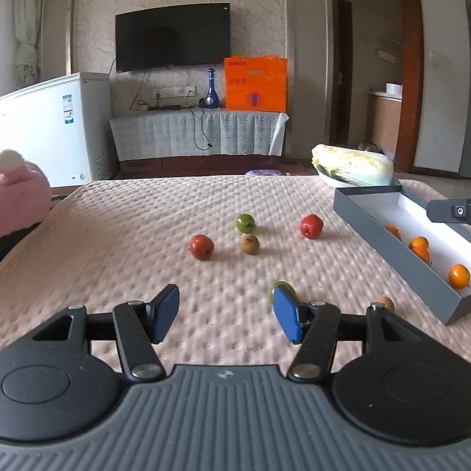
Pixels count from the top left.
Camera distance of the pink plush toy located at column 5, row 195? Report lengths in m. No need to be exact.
0.33 meters.
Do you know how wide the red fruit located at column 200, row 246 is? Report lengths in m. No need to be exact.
0.03 meters.
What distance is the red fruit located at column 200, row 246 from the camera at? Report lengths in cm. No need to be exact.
34 centimeters.
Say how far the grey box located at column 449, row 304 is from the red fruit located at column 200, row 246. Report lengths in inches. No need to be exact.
12 inches.
